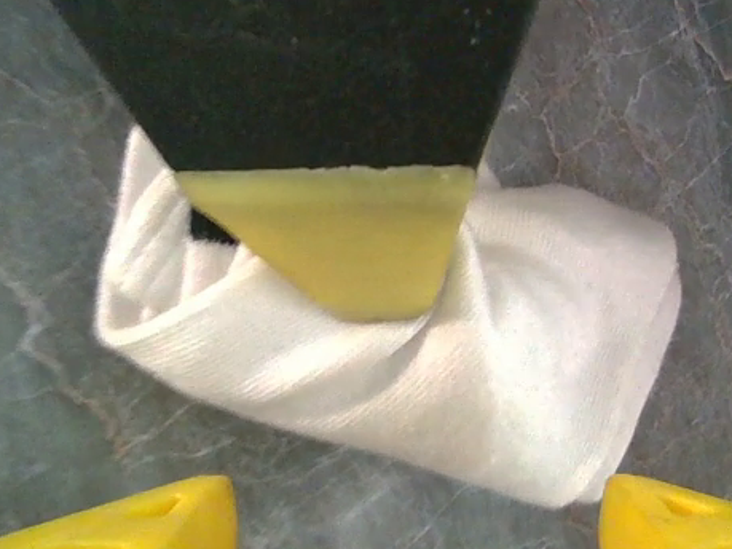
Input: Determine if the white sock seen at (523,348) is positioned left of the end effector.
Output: nope
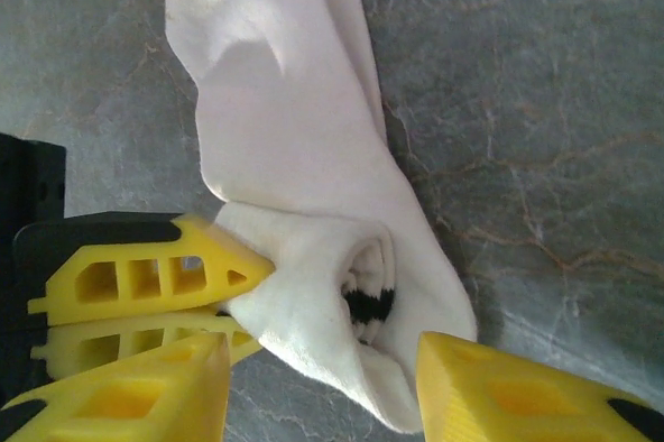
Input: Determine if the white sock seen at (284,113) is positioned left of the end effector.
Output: yep
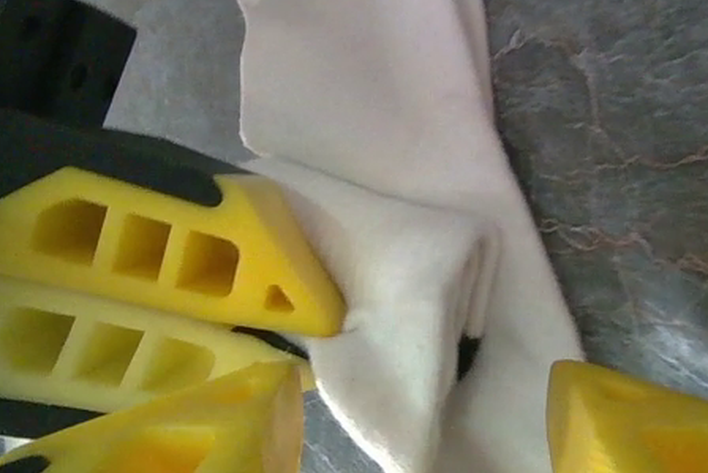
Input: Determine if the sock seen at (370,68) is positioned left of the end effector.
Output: yep
